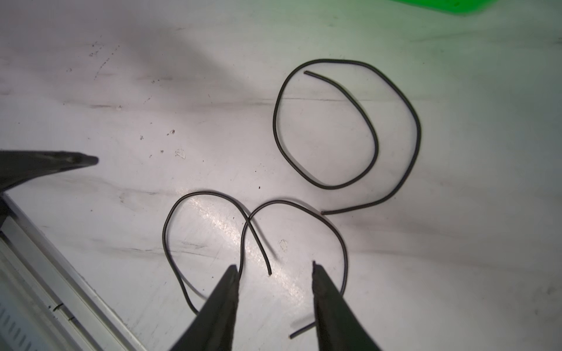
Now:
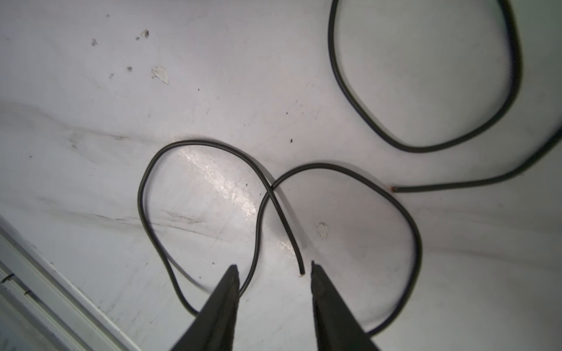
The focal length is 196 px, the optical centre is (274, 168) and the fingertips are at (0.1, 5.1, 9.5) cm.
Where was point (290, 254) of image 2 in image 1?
[264, 264]
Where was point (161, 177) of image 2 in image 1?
[178, 217]
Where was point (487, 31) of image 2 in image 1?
[356, 121]
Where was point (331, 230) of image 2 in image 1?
[289, 244]
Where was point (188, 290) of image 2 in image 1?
[195, 300]
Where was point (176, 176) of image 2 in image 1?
[188, 216]
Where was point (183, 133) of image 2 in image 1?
[193, 187]
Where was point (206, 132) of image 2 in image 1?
[208, 185]
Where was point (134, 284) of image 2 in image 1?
[155, 301]
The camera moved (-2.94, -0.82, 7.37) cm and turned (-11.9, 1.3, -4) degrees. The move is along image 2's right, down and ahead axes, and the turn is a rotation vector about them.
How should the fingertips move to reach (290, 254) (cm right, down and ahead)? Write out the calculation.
In image 1: (264, 264)
Lens distortion: small, but non-square pixels can throw off triangulation
Depth by eye ~ 13.0 cm
Right of the camera ~ 1.0 cm
Down from the camera ~ 5.3 cm
Offset = (right, down, depth) - fingertips = (1.0, 5.3, 13.0) - (0.1, 5.1, 9.5) = (0.9, 0.2, 3.5) cm
Between the fingers? no
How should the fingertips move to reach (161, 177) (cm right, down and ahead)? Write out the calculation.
In image 1: (178, 217)
Lens distortion: small
Corrected for the turn = (178, 217) rotated by (11.9, -1.3, 4) degrees = (173, 169)
Shift in x = 173 - 161 = 12 px
Pixels from centre = 173 - 274 = -101 px
Depth = (focal length * move right - pixels from centre * move ahead) / shift = (196 * (-2.94) - (-101) * 7.37) / 12 = (-576.24 - (-744.37)) / 12 = 168.13 / 12 = 14.0 cm
Right of the camera = (x - centre x) * depth / focal length = (161 - 274) * 14.0 / 196 = -8.1 cm
Down from the camera = (y - centre y) * depth / focal length = (177 - 168) * 14.0 / 196 = 0.6 cm
Offset = (right, down, depth) - fingertips = (-8.1, 0.6, 14.0) - (0.1, 5.1, 9.5) = (-8.2, -4.5, 4.5) cm
Between the fingers? no
